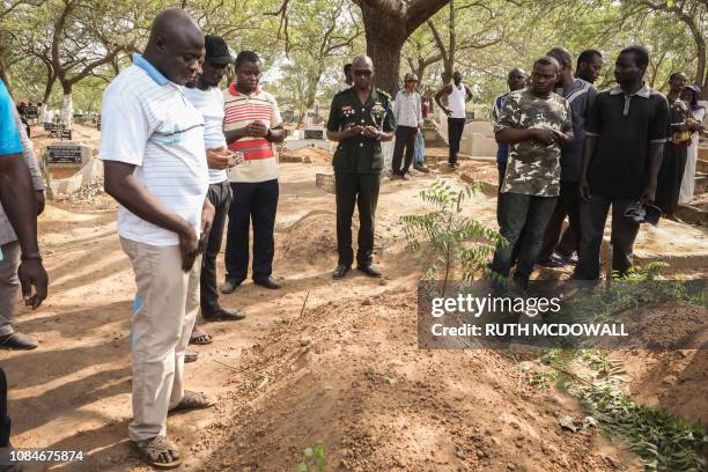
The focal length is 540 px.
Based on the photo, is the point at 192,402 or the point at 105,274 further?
the point at 105,274

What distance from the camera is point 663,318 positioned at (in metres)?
3.74

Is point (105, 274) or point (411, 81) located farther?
point (411, 81)

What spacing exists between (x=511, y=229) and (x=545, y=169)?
480 millimetres

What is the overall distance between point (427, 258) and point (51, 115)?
29515mm

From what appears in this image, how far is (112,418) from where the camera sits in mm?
2900

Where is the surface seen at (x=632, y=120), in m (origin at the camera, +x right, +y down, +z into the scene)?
(2.04, -0.84, 3.98)

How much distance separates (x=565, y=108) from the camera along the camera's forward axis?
12.6ft

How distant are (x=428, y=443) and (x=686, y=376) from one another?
5.85 ft

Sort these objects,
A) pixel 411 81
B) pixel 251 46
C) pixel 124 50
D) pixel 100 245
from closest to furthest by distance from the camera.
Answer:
1. pixel 100 245
2. pixel 411 81
3. pixel 124 50
4. pixel 251 46

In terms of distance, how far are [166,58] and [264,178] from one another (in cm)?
234

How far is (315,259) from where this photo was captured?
566 cm

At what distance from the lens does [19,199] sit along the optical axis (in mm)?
2246

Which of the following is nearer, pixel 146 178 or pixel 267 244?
pixel 146 178

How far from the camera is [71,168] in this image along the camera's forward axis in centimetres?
1100

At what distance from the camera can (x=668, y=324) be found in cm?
366

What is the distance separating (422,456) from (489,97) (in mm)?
41822

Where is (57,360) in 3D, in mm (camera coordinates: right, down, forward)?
(-1939, 813, 3551)

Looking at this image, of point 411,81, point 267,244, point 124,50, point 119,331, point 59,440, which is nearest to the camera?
point 59,440

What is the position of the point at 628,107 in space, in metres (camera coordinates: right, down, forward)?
(2.01, -0.94, 3.98)

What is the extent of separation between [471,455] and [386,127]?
341cm

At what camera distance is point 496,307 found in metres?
4.07

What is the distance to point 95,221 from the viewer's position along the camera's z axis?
8.39 metres
